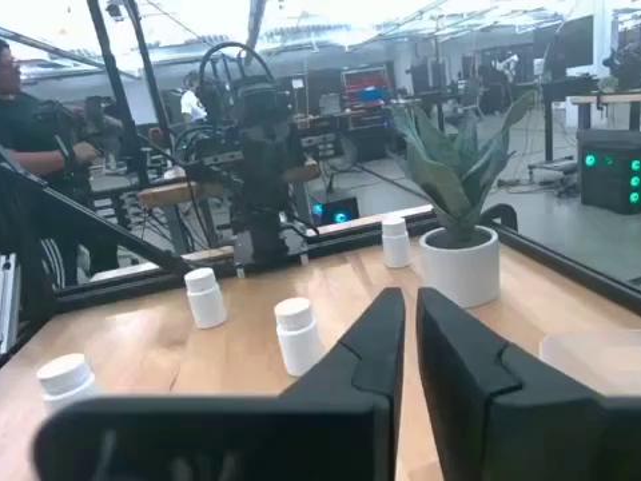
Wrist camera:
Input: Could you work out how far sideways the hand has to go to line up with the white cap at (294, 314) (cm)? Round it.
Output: left: 8
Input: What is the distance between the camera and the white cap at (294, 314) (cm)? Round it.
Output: 41
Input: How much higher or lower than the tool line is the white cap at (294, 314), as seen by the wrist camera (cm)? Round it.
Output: down: 15
